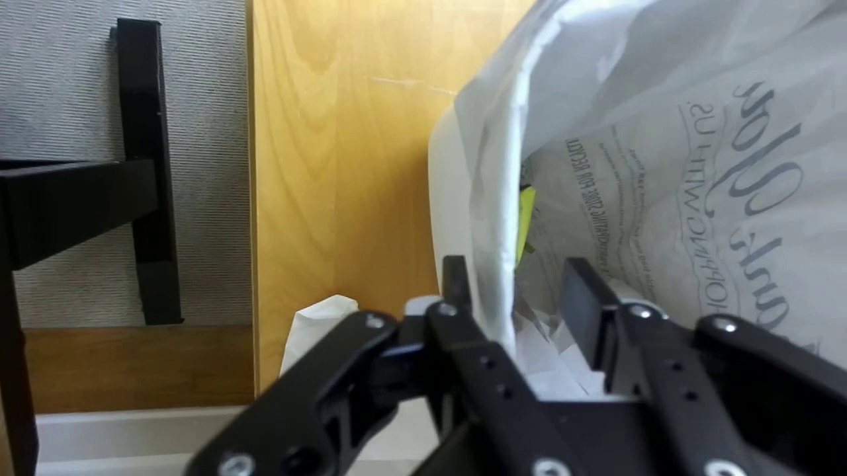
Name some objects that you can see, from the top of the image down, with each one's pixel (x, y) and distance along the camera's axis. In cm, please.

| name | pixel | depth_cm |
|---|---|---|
| black metal frame | [47, 209] | 66.0 |
| white plastic bag | [396, 450] | 46.7 |

